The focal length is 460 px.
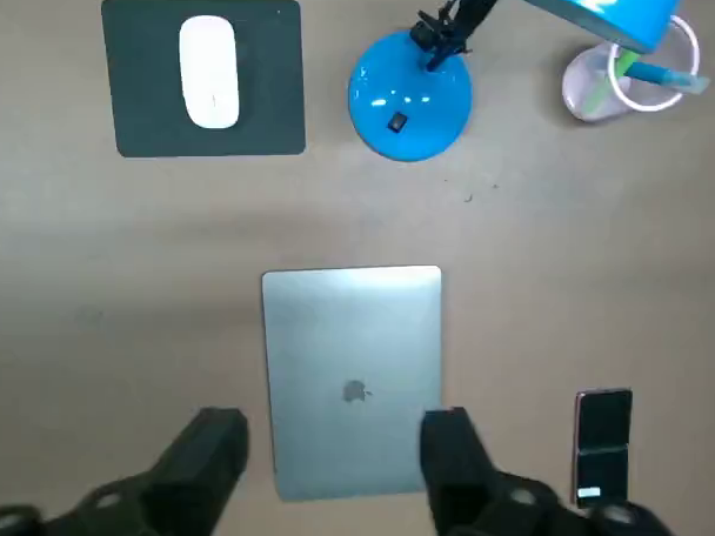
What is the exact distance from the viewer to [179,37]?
494 millimetres

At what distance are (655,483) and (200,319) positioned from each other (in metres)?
0.654

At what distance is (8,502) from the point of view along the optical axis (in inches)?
22.26

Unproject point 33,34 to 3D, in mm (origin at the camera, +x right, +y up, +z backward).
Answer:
(-340, 245, -485)

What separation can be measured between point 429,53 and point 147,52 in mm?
302

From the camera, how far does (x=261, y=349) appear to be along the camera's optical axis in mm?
554

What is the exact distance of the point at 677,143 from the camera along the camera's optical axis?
543mm

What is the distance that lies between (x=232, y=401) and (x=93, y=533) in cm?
51.0

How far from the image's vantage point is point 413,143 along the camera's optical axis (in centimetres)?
51.7

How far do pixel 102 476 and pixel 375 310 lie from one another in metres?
0.404

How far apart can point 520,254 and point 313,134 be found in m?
0.285

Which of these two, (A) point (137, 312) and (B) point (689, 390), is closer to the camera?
(A) point (137, 312)

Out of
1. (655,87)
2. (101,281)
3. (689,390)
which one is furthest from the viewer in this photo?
(689,390)

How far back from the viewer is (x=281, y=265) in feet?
1.769

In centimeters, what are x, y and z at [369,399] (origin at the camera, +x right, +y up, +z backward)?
(1.6, -16.6, -57.1)

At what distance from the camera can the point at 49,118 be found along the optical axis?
499 millimetres

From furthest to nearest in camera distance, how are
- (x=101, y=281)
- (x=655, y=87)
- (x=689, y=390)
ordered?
(x=689, y=390), (x=101, y=281), (x=655, y=87)

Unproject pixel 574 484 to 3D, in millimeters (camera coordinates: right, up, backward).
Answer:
(296, -296, -604)

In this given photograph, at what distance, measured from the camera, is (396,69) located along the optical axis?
19.78 inches

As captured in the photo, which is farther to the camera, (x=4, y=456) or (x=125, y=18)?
(x=4, y=456)

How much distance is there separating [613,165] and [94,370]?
2.207 feet

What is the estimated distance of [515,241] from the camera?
0.551 meters

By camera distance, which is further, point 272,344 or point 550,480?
point 550,480
